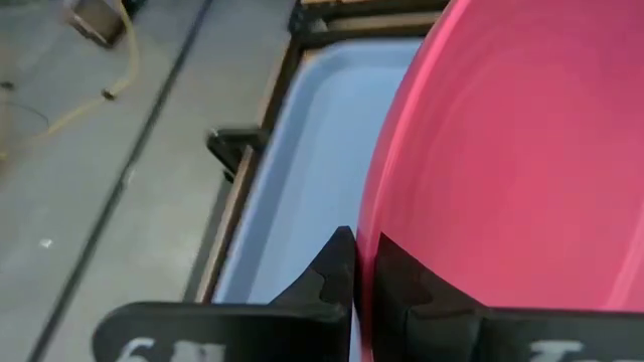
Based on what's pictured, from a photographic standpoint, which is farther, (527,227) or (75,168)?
(75,168)

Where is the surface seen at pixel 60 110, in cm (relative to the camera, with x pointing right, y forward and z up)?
(-169.3, 206.5, 47.6)

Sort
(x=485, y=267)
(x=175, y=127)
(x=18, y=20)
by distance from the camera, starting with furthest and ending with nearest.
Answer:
(x=18, y=20) → (x=175, y=127) → (x=485, y=267)

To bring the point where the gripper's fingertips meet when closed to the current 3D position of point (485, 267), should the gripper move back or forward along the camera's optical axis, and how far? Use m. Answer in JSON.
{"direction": "forward", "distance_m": 0.025}

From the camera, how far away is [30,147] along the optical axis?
6.431 ft

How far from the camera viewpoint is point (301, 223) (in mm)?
310

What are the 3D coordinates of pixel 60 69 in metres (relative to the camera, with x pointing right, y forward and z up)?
(-1.885, 2.300, 0.817)

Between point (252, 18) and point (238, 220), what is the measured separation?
6.452ft

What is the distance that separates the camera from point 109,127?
73.12 inches

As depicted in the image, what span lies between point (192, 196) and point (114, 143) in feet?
2.319

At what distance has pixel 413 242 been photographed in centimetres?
11.8

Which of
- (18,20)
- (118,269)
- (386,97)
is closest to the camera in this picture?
(386,97)

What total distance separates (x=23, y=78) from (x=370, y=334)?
3.271 meters

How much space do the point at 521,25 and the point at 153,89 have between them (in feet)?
7.049

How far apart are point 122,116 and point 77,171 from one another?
0.384 meters

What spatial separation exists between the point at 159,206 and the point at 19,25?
8.638 feet

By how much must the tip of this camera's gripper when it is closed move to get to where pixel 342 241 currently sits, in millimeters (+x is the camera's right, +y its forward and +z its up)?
(-5, -20, 3)

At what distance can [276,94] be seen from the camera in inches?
14.27

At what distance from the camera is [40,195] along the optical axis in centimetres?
174.1

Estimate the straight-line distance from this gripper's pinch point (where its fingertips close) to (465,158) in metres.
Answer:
0.055

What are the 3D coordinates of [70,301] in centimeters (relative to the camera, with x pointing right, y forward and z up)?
(-108.2, 137.2, -49.9)

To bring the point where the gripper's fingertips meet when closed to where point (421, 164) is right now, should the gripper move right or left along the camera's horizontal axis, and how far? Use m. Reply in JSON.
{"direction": "right", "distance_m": 0.024}

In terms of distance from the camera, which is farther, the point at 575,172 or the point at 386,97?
the point at 386,97

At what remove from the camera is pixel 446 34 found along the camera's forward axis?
0.085m

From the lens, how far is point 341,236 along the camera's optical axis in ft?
0.310

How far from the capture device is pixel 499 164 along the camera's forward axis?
0.432 ft

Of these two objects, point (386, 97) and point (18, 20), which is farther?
point (18, 20)
